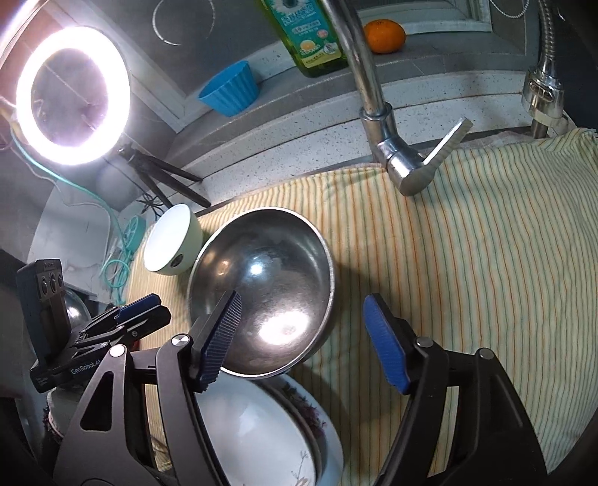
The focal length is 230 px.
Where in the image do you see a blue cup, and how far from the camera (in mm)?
[230, 89], 313 mm

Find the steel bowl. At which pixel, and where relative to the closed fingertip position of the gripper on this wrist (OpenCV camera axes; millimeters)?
[261, 292], offset (-38, 17, 83)

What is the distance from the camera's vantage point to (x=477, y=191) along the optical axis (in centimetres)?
18.4

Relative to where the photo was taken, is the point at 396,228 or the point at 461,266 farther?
the point at 396,228

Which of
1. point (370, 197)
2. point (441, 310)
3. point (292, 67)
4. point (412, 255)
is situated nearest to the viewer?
point (441, 310)

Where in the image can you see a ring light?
[71, 93]

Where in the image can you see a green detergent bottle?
[307,33]

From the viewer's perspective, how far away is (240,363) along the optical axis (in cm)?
16.7

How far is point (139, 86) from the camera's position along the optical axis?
35.3 cm

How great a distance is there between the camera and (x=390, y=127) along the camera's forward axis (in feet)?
0.662

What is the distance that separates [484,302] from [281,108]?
39.2cm

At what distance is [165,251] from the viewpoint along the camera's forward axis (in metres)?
0.273

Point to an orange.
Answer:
[385,36]

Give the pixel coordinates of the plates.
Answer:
(261, 429)

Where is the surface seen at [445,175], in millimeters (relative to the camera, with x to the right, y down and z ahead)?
(158, -66, 209)

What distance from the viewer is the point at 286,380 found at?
0.173 m

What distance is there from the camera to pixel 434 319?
6.48 inches

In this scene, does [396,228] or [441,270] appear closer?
[441,270]

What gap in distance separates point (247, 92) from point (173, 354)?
407 millimetres

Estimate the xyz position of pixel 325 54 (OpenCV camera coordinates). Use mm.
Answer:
(38, -273, 265)

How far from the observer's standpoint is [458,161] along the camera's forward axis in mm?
202

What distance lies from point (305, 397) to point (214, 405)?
123 millimetres

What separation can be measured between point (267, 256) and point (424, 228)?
0.504 ft
